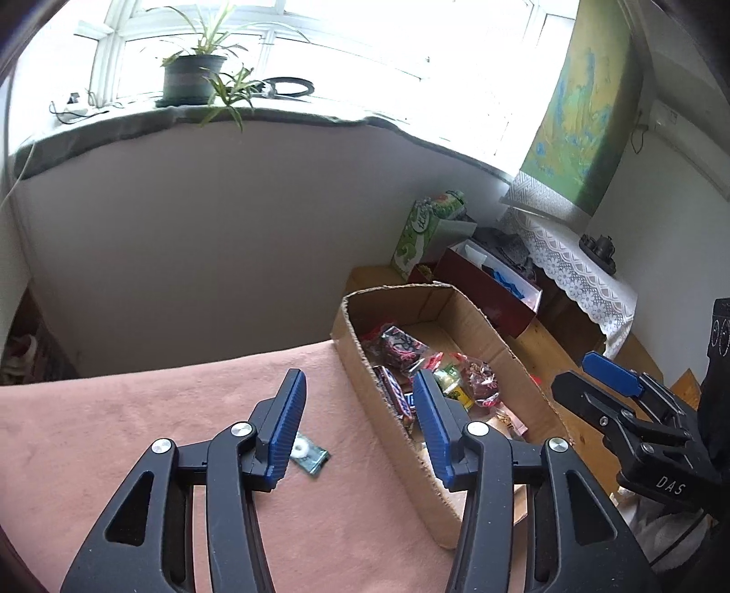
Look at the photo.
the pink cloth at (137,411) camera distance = 18 centimetres.
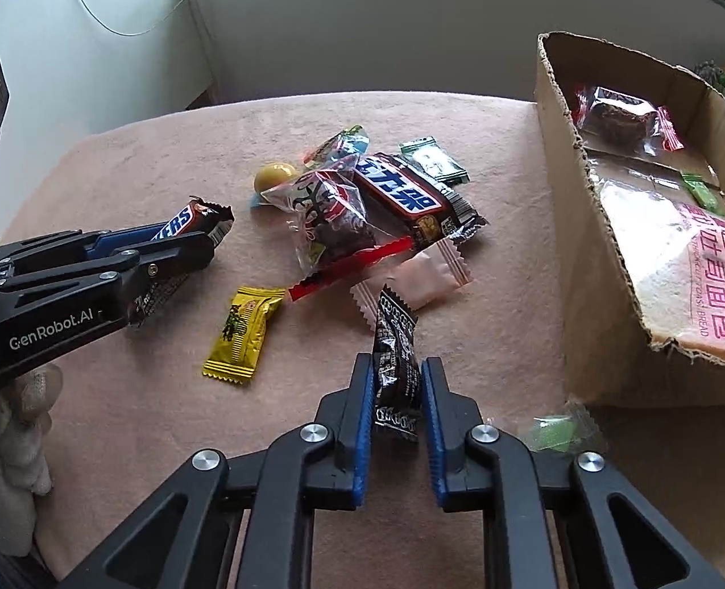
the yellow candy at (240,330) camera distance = 14 centimetres.
